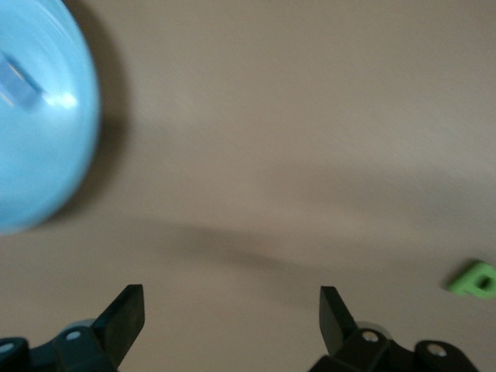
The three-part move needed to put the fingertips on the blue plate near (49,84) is 14 cm to the left, 13 cm up and 7 cm forward.
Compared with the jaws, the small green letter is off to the right.
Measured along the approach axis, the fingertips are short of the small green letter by 6 cm.
